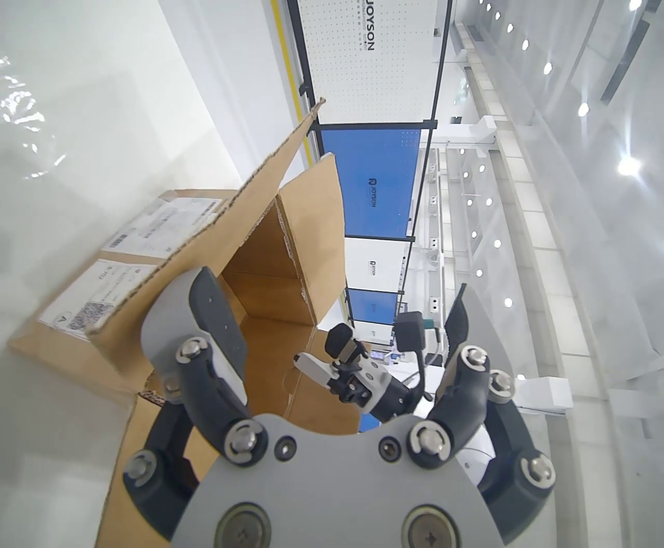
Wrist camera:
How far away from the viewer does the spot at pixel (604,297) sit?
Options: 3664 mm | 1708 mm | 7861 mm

3664 mm

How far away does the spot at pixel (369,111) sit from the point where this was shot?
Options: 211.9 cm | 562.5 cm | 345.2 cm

211.9 cm

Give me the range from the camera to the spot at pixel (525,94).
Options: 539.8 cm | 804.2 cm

539.8 cm

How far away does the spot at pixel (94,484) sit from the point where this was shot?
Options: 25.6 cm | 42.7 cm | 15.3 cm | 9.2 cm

25.6 cm

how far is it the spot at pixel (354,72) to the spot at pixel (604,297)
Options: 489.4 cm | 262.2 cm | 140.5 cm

489.4 cm

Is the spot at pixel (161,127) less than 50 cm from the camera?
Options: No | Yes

Yes

